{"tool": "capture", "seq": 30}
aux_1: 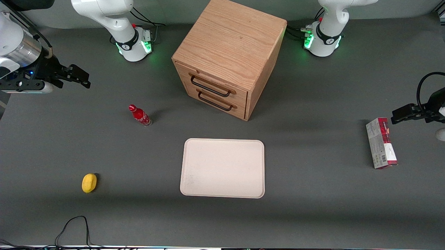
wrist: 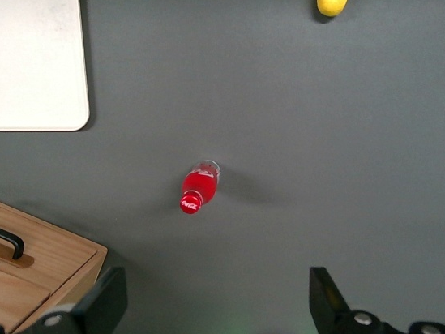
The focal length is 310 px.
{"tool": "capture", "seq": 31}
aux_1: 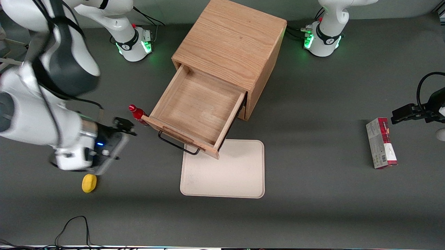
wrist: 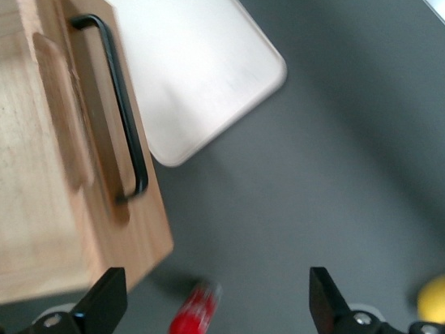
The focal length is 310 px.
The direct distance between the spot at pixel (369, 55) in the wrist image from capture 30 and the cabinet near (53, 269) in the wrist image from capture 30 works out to 26.0 inches.
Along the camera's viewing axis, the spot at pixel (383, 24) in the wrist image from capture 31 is 18.6 inches out.
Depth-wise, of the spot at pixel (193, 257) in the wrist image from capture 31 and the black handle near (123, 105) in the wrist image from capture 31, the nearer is the black handle near (123, 105) in the wrist image from capture 31.
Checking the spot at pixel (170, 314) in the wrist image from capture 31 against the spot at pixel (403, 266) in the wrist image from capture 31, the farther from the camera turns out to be the spot at pixel (170, 314) in the wrist image from capture 31.
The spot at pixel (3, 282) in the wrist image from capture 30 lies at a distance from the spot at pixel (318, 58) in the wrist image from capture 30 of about 24.2 inches.
